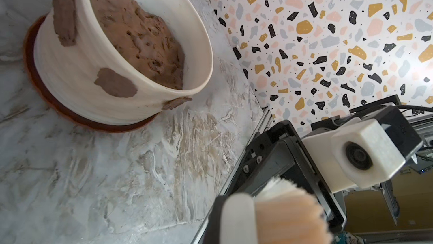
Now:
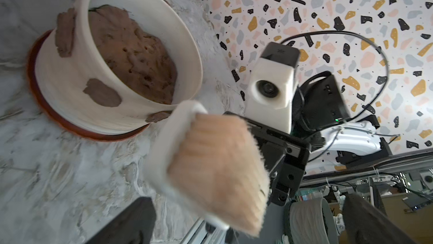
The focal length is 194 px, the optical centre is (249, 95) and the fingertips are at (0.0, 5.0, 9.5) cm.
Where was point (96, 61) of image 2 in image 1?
[105, 48]
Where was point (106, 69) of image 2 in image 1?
[117, 56]
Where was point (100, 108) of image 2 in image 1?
[113, 100]
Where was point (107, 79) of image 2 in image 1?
[119, 68]
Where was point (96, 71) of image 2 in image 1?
[107, 59]
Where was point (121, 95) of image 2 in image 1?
[136, 84]
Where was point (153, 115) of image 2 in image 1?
[168, 102]
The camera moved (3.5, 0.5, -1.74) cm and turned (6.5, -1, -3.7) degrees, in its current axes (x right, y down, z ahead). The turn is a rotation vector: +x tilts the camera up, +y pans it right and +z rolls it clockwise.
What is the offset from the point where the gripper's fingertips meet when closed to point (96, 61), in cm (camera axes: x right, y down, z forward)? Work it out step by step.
Match in image 1: (105, 48)
Lens distortion: small
Corrected for the turn = (105, 48) rotated by (-6.5, 1, 3.7) degrees = (116, 63)
Parallax in x = 116 - 96 = 20 px
Pixels from centre = 116 - 249 = -133 px
Depth = (focal length * move right - pixels from centre * move ahead) / parallax = (194 * 3.5 - (-133) * (-1.74)) / 20 = (679 - 231.42) / 20 = 447.58 / 20 = 22.4 cm
Right of the camera: about -17.7 cm
Down from the camera: about -3.6 cm
From the fingertips = (right, down, depth) - fingertips = (-17.7, -3.6, 22.4) - (0.0, 5.0, 9.5) = (-17.7, -8.6, 12.9) cm
Is that point where the fingertips would close? no
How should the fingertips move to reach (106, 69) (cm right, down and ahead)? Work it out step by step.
Match in image 1: (117, 56)
Lens distortion: small
Corrected for the turn = (117, 56) rotated by (-6.5, 1, 3.7) degrees = (126, 71)
Parallax in x = 126 - 106 = 20 px
Pixels from centre = 126 - 249 = -123 px
Depth = (focal length * move right - pixels from centre * move ahead) / parallax = (194 * 3.5 - (-123) * (-1.74)) / 20 = (679 - 214.02) / 20 = 464.98 / 20 = 23.2 cm
Right of the camera: about -17.1 cm
Down from the camera: about -2.8 cm
From the fingertips = (right, down, depth) - fingertips = (-17.1, -2.8, 23.2) - (0.0, 5.0, 9.5) = (-17.1, -7.8, 13.7) cm
Is that point where the fingertips would close? no
